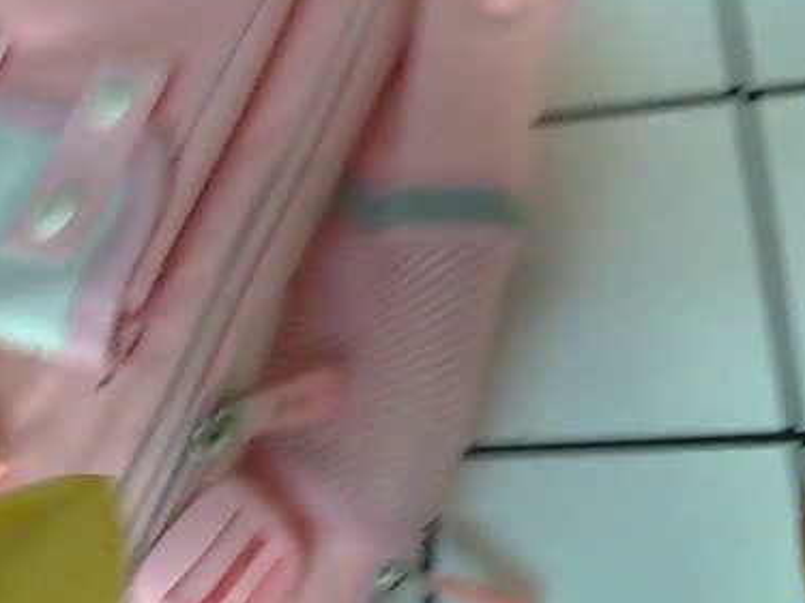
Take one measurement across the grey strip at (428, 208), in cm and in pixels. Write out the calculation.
True size ≈ 4.7 cm
Edge pixels: (339, 207), (520, 210)
Size in pixels = √((520 - 339)² + (210 - 207)²) = 181 px
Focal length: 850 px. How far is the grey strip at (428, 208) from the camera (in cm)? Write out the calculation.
Distance = focal length × true size / size in pixels = 850 × 4.7 / 181 = 22.1 cm
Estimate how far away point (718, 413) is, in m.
0.226
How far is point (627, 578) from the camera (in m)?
0.218
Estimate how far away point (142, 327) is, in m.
0.199
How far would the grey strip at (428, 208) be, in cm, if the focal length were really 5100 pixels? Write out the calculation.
Distance = focal length × true size / size in pixels = 5100 × 4.7 / 181 = 132.4 cm
